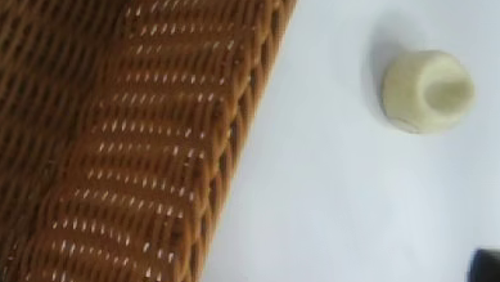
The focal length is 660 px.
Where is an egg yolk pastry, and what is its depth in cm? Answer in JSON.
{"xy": [427, 89], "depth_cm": 41.7}
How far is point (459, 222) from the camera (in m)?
0.502
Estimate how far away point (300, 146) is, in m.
0.394
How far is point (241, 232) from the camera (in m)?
0.370
